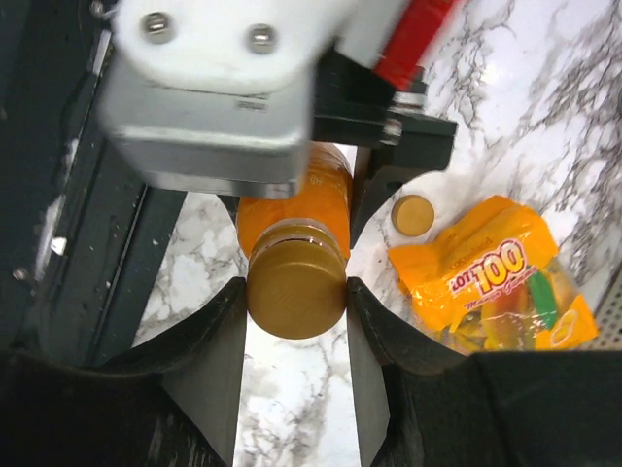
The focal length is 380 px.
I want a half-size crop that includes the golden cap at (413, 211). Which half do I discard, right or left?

left

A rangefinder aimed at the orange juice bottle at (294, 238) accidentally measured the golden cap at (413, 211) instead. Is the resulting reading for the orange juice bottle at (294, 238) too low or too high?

too high

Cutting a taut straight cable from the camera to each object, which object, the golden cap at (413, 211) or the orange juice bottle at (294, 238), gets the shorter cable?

the orange juice bottle

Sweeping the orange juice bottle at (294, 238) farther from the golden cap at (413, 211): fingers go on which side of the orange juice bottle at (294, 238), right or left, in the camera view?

right

